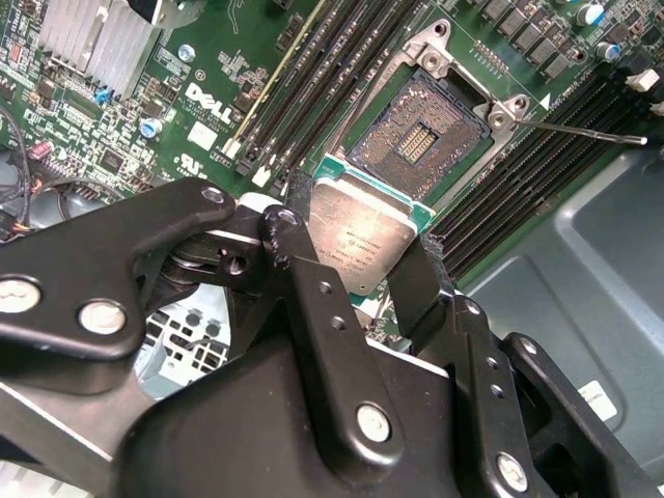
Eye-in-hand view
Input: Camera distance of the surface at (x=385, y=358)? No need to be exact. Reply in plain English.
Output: The surface at (x=385, y=358) has a depth from the camera of 9 centimetres.
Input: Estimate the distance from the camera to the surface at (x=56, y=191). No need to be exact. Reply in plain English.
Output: The camera sees the surface at (x=56, y=191) at a depth of 24 centimetres.
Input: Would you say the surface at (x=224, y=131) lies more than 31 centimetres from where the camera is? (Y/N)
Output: N
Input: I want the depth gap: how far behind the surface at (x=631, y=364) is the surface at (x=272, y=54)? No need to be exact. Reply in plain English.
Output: The distance from the camera to the surface at (x=272, y=54) exceeds that to the surface at (x=631, y=364) by 4 centimetres.
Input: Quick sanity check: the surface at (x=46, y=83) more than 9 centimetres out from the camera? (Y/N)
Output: Y
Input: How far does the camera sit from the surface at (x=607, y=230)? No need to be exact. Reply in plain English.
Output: Judging by eye, the surface at (x=607, y=230) is 21 centimetres from the camera.
